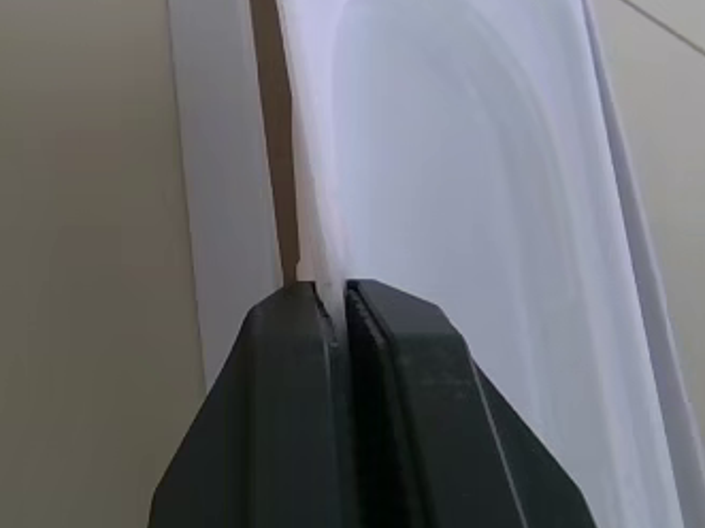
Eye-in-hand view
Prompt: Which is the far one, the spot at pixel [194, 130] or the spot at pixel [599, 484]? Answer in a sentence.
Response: Between the spot at pixel [194, 130] and the spot at pixel [599, 484], the more distant from the lens is the spot at pixel [599, 484].

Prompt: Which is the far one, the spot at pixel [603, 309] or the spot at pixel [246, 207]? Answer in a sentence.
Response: Between the spot at pixel [603, 309] and the spot at pixel [246, 207], the more distant from the lens is the spot at pixel [603, 309].

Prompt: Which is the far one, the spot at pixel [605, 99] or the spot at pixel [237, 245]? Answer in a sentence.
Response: Between the spot at pixel [605, 99] and the spot at pixel [237, 245], the more distant from the lens is the spot at pixel [605, 99].

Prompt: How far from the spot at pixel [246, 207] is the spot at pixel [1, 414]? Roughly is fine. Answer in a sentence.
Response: The straight-line distance between the spot at pixel [1, 414] and the spot at pixel [246, 207] is 4 centimetres.

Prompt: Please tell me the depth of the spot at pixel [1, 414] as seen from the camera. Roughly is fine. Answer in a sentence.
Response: Relative to the camera, the spot at pixel [1, 414] sits at a depth of 10 centimetres.

